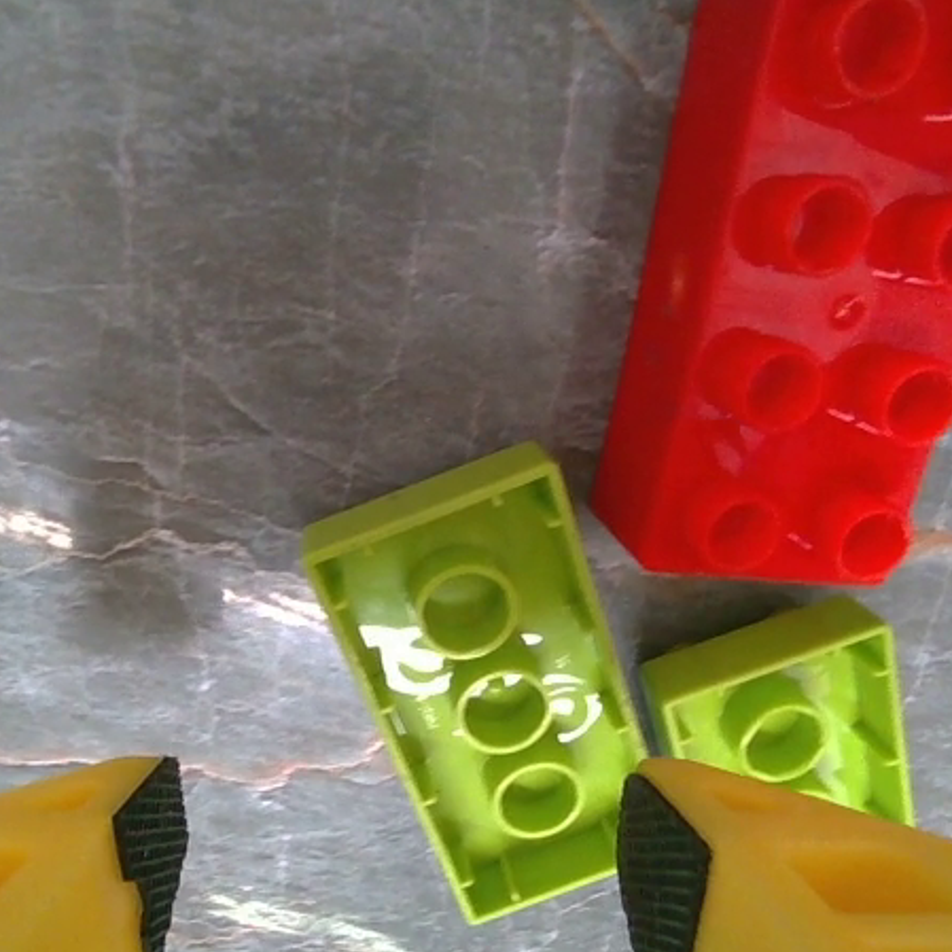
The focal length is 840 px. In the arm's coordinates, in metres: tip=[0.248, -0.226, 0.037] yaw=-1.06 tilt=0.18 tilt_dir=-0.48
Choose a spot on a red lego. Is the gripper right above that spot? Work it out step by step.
Red lego: pixel (825, 276)
Going straight down, the gripper lands at: (384, 719)
Error right in the picture ≈ 0.047 m
Error up in the picture ≈ 0.055 m
Picture right, in the arm's axes = (cos(yaw), sin(yaw)) = (cos(-1.06), sin(-1.06)) = (0.489, -0.872)
Picture up, in the arm's axes = (-sin(yaw), cos(yaw)) = (0.872, 0.489)
Move = error right · picture right + error up · picture up = 0.047 · (0.489, -0.872) + 0.055 · (0.872, 0.489) = (0.071, -0.014) m
Goal = tip + move = (0.248, -0.226) + (0.071, -0.014) = (0.319, -0.240) m
Length of the move = √(0.071² + (-0.014)²) = 0.072 m
Lined up (within 0.02 m)? 0.072 ≥ 0.02, so no
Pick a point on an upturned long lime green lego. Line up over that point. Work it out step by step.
Upturned long lime green lego: pixel (499, 679)
Going straight down, the gripper lands at: (384, 719)
Error right in the picture ≈ 0.016 m
Error up in the picture ≈ 0.002 m
Picture right, in the arm's axes = (cos(yaw), sin(yaw)) = (cos(-1.06), sin(-1.06)) = (0.489, -0.872)
Picture up, in the arm's axes = (-sin(yaw), cos(yaw)) = (0.872, 0.489)
Move = error right · picture right + error up · picture up = 0.016 · (0.489, -0.872) + 0.002 · (0.872, 0.489) = (0.010, -0.013) m
Goal = tip + move = (0.248, -0.226) + (0.010, -0.013) = (0.258, -0.239) m
Length of the move = √(0.010² + (-0.013)²) = 0.016 m
Lined up already (within 0.02 m)? 0.016 < 0.02, so yes
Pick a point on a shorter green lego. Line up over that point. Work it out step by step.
Shorter green lego: pixel (783, 721)
Going straight down, the gripper lands at: (384, 719)
Error right in the picture ≈ 0.059 m
Error up in the picture ≈ -0.009 m
Picture right, in the arm's axes = (cos(yaw), sin(yaw)) = (cos(-1.06), sin(-1.06)) = (0.489, -0.872)
Picture up, in the arm's axes = (-sin(yaw), cos(yaw)) = (0.872, 0.489)
Move = error right · picture right + error up · picture up = 0.059 · (0.489, -0.872) + (-0.009) · (0.872, 0.489) = (0.021, -0.056) m
Goal = tip + move = (0.248, -0.226) + (0.021, -0.056) = (0.269, -0.282) m
Length of the move = √(0.021² + (-0.056)²) = 0.060 m
Lined up already (within 0.02 m)? 0.060 ≥ 0.02, so no
